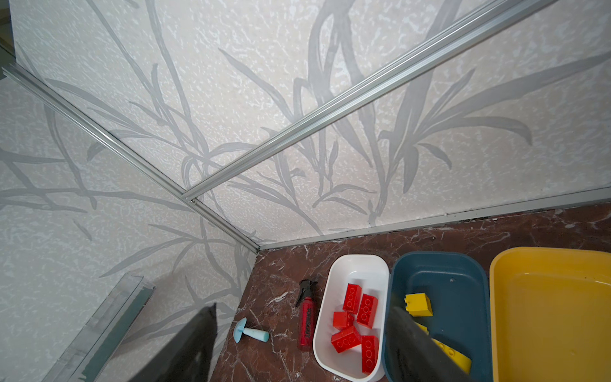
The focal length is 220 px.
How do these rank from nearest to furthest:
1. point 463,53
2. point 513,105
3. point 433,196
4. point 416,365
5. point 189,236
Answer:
point 416,365
point 463,53
point 513,105
point 433,196
point 189,236

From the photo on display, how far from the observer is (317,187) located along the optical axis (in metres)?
0.650

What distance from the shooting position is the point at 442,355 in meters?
0.066

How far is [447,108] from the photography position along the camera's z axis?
40.6cm

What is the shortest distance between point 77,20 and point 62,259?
0.571m

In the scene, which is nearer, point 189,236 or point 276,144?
point 276,144

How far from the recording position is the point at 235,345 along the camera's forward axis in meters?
0.743

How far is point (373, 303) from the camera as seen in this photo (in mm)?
520

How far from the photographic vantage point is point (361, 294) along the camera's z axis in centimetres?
56.8

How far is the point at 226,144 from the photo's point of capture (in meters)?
0.611

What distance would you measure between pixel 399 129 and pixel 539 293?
354 millimetres

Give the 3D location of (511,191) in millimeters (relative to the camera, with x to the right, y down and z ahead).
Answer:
(451, 1, 494)

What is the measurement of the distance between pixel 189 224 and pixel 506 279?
946 mm

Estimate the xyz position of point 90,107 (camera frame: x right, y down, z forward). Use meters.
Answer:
(-0.657, -0.239, 0.639)

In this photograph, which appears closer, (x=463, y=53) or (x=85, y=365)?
(x=463, y=53)

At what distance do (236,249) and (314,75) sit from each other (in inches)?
31.76

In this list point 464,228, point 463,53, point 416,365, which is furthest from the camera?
point 464,228

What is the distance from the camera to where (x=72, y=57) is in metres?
0.526

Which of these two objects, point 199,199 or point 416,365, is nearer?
point 416,365

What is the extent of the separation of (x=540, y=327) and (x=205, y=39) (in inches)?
29.48

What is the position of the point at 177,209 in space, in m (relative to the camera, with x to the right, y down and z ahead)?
(-0.505, 0.067, 0.834)

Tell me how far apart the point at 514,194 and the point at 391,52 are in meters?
0.410

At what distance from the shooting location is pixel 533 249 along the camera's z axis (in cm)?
37.1
